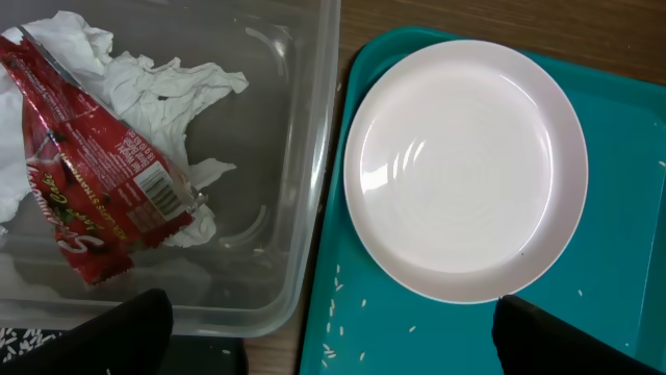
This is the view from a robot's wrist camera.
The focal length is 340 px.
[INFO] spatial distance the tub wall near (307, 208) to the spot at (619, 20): 33.1 centimeters
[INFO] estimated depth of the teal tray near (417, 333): 26.0 centimeters
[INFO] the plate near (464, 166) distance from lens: 26.1 centimeters
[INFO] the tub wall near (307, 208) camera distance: 13.9 centimeters
